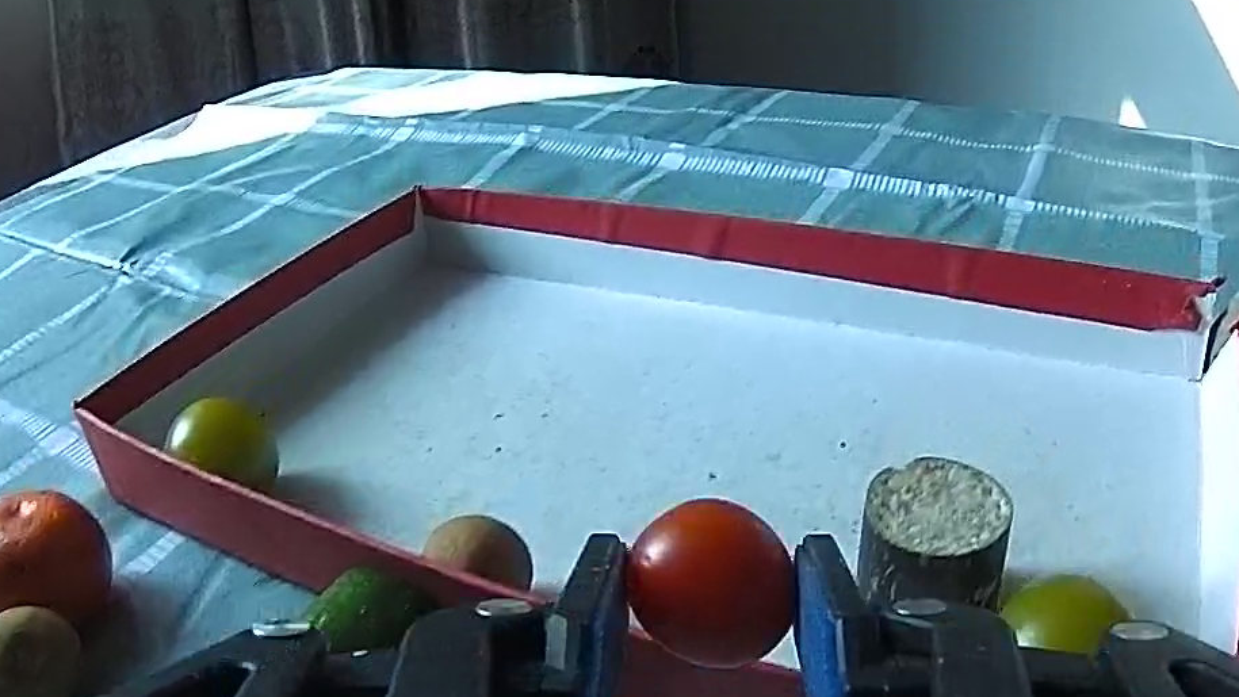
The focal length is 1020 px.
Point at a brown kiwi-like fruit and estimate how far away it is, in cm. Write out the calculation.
Position in the image: (489, 550)
Edge pixels: (435, 529), (533, 565)
Span in pixels = √((533 − 435)² + (565 − 529)²) = 104 px
Real span ≈ 2.5 cm
Distance = focal length × real span / span in pixels = 1020 × 2.5 / 104 = 24.5 cm
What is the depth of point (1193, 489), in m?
0.27
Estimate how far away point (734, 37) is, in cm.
137.5
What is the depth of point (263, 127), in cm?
64.1
